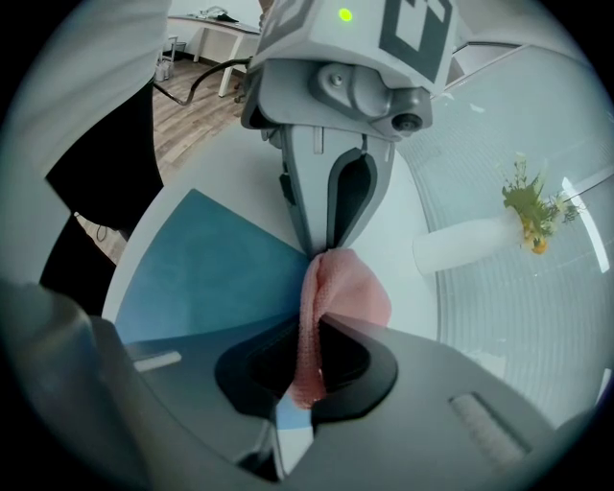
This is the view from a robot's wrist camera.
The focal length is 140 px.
[request] Tell me the distance between the camera and the spot at 392,317.
[reply] approximately 19.4 cm
[request] what depth is the spot at 268,236 at
[reply] approximately 11.4 cm
[request] Which object, the spot at 292,279 or the spot at 317,165, has more distance to the camera?
[reply] the spot at 292,279
[request] Tell me if the spot at 331,176 is nearer to the camera than 20 cm. Answer yes or no.
[reply] yes
[request] Depth of the spot at 335,190 from the viewer?
[reply] approximately 9.1 cm
[request] What's the camera depth reading for the spot at 247,242?
[reply] approximately 10.4 cm
